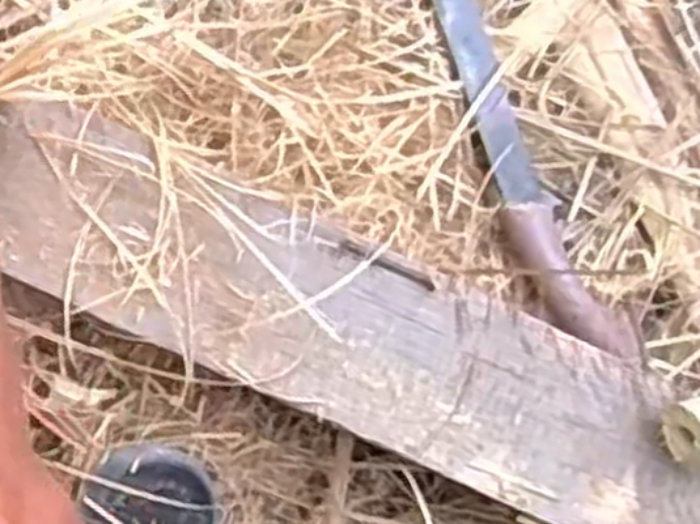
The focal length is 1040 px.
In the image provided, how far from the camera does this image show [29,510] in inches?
11.46

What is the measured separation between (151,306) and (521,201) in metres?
0.292

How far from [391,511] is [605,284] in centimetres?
22.9

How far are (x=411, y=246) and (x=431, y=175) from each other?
52 mm

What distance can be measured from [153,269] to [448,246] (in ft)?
0.805

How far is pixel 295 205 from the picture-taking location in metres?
0.612

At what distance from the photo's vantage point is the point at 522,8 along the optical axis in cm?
82.6

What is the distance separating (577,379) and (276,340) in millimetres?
176

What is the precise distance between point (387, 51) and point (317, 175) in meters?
0.136

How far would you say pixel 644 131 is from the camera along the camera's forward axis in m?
0.811

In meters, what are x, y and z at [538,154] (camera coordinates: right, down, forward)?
(0.137, -0.081, 0.800)

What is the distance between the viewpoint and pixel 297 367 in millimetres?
609

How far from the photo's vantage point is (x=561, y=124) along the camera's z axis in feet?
2.656

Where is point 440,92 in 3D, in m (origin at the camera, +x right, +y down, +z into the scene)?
(0.064, -0.125, 0.770)

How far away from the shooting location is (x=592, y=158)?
806mm

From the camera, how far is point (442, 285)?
24.78 inches

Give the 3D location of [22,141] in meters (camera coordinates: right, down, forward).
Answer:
(-0.196, -0.072, 0.598)

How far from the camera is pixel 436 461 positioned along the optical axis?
614 mm
